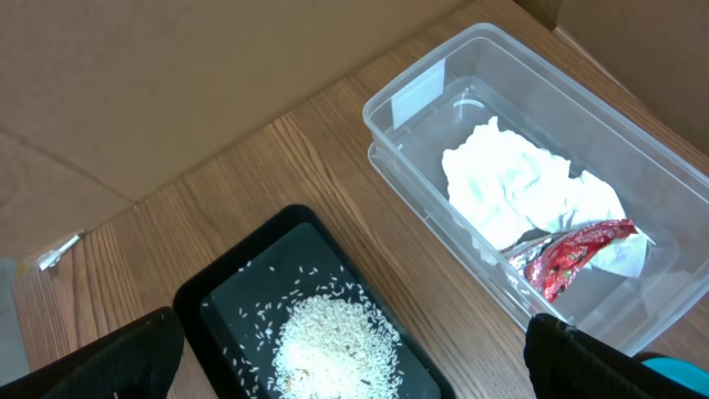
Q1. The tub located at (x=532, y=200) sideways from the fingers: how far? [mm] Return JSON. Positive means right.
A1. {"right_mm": 200}

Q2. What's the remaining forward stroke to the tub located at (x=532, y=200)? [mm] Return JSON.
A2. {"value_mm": 296}

